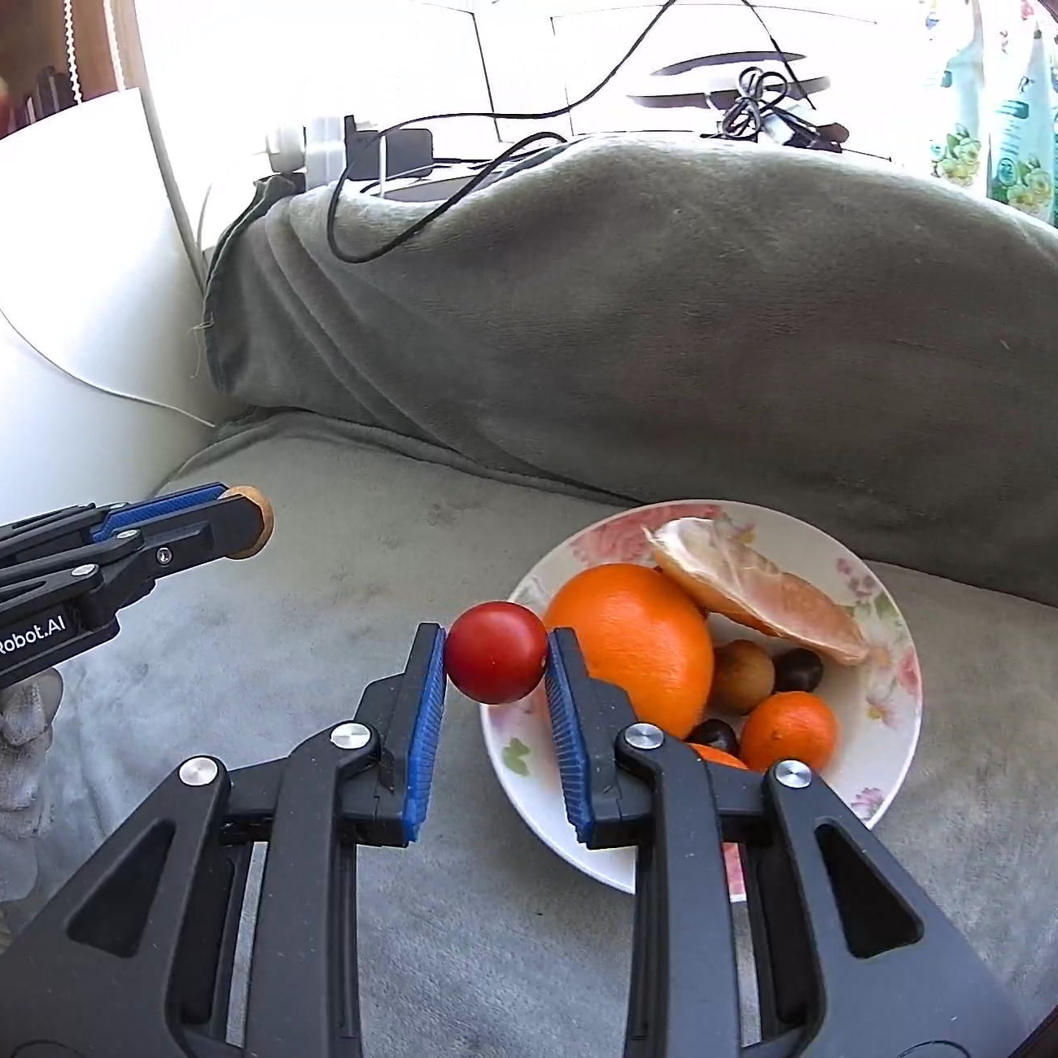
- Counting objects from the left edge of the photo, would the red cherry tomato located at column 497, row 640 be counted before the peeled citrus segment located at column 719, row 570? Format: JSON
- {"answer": "yes"}
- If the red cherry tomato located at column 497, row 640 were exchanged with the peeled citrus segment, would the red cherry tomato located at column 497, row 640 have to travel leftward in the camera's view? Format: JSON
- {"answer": "no"}
